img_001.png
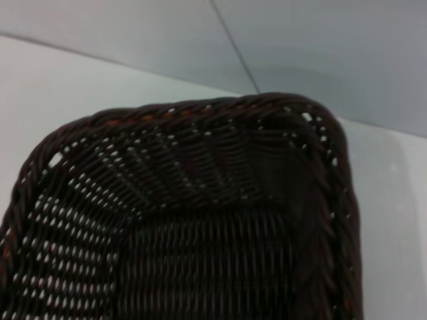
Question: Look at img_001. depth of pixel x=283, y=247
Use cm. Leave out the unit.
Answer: 31.0

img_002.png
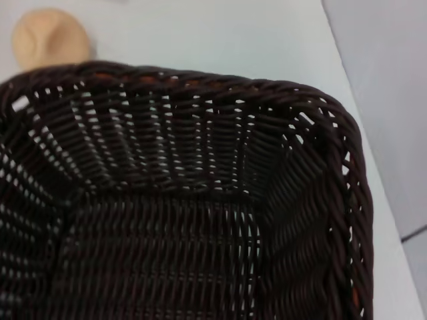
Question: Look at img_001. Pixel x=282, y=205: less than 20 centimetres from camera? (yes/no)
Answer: No

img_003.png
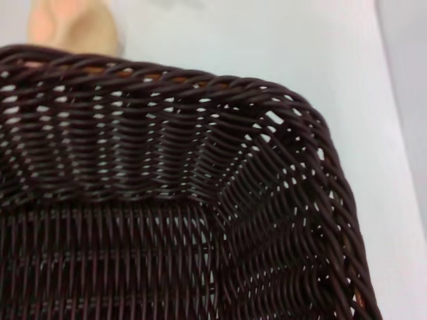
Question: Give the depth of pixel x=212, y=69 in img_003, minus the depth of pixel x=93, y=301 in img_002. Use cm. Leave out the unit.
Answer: 5.2

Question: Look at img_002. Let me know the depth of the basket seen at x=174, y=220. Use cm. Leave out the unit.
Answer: 36.9

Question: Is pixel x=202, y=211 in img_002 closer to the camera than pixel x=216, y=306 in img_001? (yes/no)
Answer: No

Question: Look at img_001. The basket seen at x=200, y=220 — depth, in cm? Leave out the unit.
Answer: 34.6

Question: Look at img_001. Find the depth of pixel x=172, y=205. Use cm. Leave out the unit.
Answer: 35.9

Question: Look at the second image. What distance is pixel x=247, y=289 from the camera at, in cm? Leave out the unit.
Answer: 35.0

